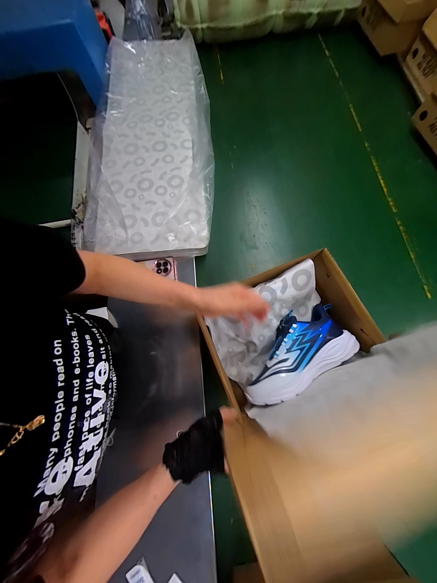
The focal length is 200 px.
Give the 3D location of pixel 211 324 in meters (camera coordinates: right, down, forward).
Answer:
(-0.016, 0.073, 0.432)

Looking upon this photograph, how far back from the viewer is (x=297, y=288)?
433mm

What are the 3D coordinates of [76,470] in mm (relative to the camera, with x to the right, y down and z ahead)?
(-149, 187, 207)

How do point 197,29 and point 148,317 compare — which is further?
point 197,29

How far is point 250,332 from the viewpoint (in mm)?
427

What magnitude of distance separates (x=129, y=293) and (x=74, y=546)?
33.3 centimetres

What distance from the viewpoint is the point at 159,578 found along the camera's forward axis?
365 mm

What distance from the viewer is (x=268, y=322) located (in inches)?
17.19

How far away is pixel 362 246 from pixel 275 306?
329 mm

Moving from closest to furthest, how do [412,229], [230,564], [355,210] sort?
[230,564] → [355,210] → [412,229]

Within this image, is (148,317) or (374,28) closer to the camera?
(148,317)

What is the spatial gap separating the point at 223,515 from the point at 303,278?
531 millimetres

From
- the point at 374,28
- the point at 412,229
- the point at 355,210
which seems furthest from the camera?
the point at 374,28

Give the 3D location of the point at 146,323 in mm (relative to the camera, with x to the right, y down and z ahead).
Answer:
(-225, 101, 618)

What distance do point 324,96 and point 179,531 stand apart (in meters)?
1.381

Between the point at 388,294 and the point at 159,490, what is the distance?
677 millimetres

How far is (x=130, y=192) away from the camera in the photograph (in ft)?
1.860

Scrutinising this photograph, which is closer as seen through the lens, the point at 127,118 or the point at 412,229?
the point at 412,229

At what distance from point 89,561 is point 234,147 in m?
0.959

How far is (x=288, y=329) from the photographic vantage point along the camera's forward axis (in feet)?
1.413

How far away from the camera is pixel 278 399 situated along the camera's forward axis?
363 mm

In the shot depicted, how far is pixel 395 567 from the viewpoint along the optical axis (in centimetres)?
32.7

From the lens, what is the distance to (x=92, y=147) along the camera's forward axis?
0.639m
